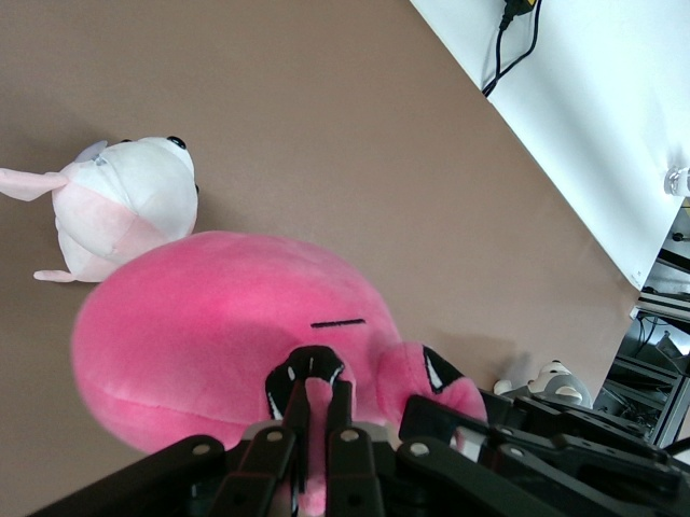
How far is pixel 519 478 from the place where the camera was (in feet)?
0.527

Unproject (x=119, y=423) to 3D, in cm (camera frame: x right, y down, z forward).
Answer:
(-9.7, 6.8, 17.5)

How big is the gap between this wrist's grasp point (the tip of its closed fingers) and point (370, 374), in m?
0.047

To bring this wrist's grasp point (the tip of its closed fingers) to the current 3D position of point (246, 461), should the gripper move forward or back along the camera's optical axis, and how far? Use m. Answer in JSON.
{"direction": "back", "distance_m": 0.062}

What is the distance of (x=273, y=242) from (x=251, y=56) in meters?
0.352

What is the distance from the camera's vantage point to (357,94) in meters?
0.561

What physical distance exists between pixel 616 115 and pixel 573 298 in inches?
15.66

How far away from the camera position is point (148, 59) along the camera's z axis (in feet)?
1.414

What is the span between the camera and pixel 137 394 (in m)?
0.175

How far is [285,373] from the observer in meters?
0.164

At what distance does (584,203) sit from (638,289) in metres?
0.365

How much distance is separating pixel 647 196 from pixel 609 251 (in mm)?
183

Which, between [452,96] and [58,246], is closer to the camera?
[58,246]

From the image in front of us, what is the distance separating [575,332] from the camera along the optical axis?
94.4 cm

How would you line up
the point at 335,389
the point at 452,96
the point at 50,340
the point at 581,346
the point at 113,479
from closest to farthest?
the point at 113,479 → the point at 335,389 → the point at 50,340 → the point at 452,96 → the point at 581,346

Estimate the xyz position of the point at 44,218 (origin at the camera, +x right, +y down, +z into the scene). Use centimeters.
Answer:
(-30.1, -4.5, 41.0)

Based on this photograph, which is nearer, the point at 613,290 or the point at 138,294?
the point at 138,294

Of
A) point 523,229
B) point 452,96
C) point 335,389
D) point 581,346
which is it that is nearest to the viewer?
point 335,389

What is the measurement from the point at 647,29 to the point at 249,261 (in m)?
1.069

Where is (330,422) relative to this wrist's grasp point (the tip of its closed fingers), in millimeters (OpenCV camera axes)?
(5, -12, -34)

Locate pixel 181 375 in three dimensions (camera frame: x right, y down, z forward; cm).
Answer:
(-7.2, 4.9, 18.0)

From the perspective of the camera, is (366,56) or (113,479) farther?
(366,56)

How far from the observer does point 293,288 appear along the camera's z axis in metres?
0.204

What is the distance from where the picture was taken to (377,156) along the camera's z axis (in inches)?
23.38

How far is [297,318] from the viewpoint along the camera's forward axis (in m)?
0.198

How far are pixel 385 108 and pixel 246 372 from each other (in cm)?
49.2

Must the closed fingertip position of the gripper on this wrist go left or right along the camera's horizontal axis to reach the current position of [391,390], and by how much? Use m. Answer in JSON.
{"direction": "right", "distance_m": 0.032}
